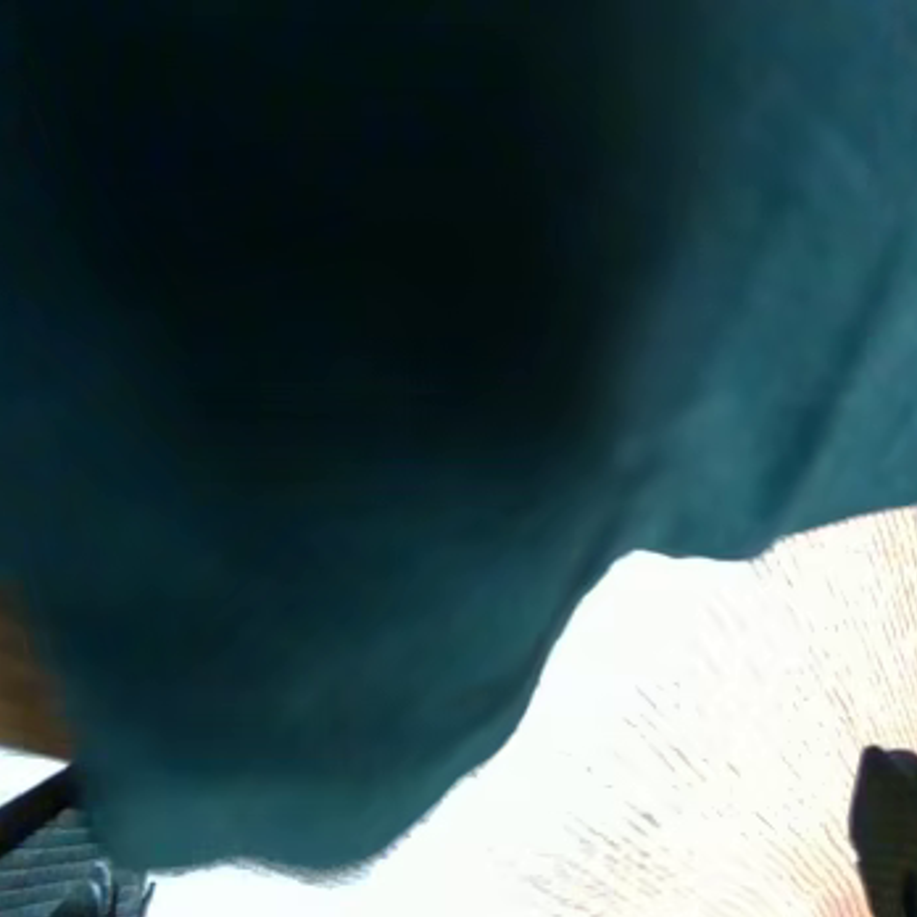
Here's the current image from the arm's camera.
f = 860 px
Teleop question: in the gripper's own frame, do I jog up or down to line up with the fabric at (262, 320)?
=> up
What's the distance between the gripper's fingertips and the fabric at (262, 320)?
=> 5.7 cm
